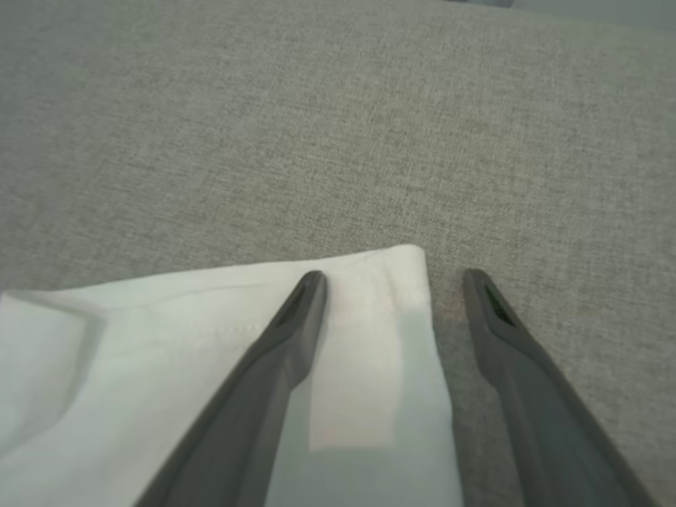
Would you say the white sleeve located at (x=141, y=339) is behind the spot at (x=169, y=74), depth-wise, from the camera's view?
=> No.
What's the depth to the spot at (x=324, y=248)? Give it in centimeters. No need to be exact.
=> 11 centimeters.
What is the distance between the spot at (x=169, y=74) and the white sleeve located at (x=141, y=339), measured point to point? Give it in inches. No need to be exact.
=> 4 inches.
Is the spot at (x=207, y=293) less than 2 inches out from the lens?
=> No.
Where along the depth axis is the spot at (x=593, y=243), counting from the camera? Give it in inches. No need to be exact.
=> 4 inches.
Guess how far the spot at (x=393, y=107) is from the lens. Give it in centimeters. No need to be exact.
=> 13 centimeters.
